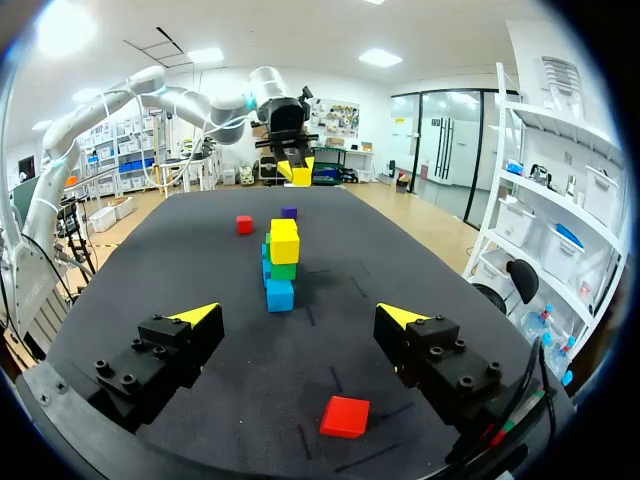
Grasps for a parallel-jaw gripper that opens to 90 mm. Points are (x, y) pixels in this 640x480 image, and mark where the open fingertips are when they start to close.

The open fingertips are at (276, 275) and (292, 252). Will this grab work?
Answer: No

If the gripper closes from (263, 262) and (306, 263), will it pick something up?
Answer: Yes

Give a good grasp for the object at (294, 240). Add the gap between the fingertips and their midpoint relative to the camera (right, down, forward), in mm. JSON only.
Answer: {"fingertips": [[262, 255], [305, 254]], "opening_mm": 52, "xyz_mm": [-27, 26, 253]}

